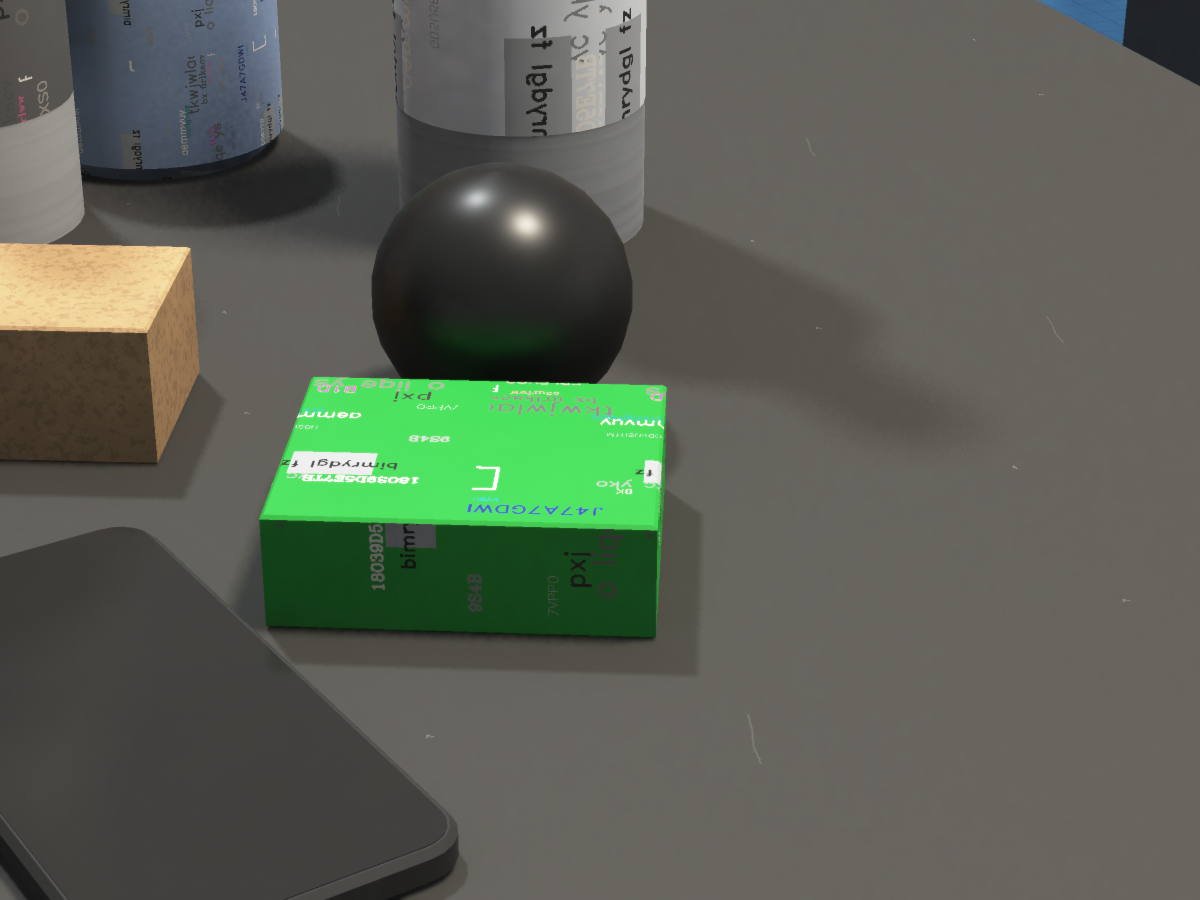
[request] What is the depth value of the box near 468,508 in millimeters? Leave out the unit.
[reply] 534
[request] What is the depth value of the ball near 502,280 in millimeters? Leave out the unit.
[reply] 595
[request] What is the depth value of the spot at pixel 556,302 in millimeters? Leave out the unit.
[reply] 598
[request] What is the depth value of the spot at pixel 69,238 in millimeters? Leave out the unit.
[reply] 752
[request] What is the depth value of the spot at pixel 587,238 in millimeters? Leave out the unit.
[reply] 606
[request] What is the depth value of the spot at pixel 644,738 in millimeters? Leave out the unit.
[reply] 504
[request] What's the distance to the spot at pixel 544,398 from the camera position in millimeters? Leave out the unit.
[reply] 584
